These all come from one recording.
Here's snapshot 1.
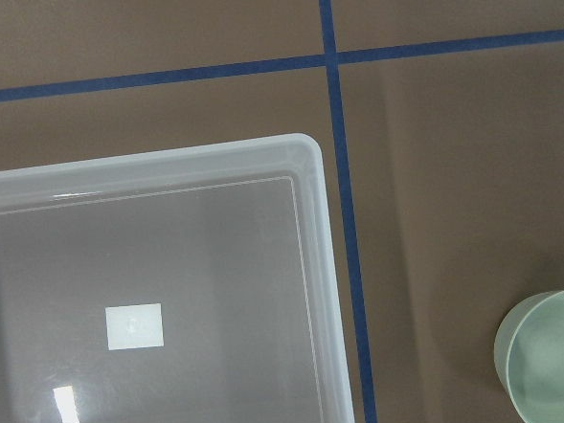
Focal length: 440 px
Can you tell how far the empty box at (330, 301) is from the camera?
280 millimetres.

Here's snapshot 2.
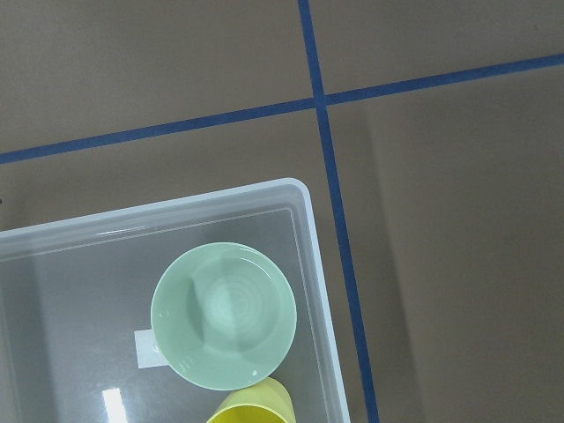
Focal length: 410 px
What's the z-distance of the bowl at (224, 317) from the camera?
379 millimetres.

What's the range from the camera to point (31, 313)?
389 millimetres.

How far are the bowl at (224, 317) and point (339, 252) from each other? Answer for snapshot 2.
122 millimetres.

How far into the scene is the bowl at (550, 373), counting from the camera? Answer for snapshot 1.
369 millimetres.

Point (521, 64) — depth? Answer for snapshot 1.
370 millimetres.

